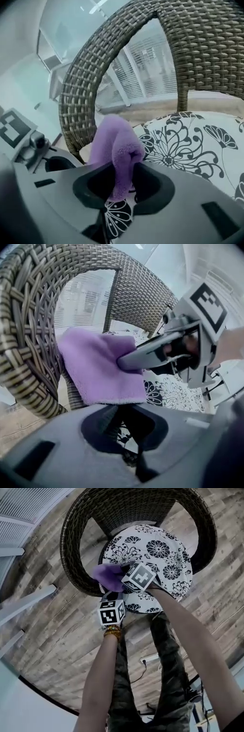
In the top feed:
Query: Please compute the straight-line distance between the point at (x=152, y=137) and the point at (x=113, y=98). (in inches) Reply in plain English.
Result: The real-world distance between the point at (x=152, y=137) and the point at (x=113, y=98) is approximately 45.0 inches.
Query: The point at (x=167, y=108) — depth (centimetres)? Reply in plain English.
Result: Measured from the camera, the point at (x=167, y=108) is 70.1 centimetres away.
